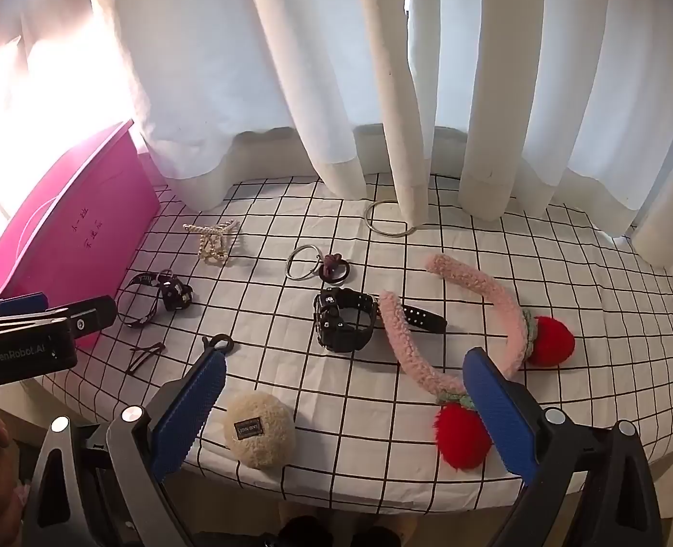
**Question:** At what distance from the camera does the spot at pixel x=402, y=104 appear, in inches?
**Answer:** Approximately 9.8 inches.

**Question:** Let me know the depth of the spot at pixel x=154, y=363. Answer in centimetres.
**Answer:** Estimated at 30.7 centimetres.

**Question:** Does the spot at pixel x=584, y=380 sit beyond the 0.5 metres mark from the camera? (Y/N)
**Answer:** N

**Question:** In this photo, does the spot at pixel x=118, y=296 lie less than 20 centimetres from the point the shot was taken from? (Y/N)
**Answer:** N

